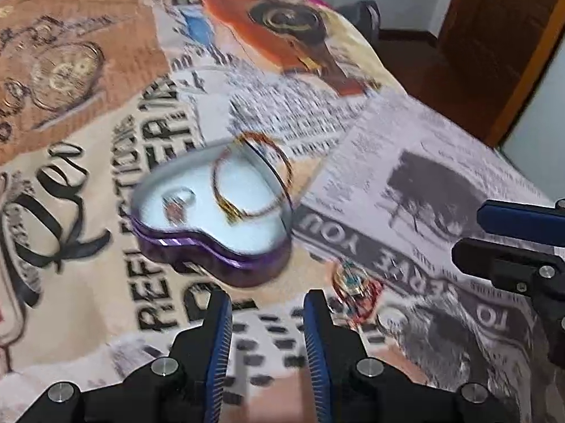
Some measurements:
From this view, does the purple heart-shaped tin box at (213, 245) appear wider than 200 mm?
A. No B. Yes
A

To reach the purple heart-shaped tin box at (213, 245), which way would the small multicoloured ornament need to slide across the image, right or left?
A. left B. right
A

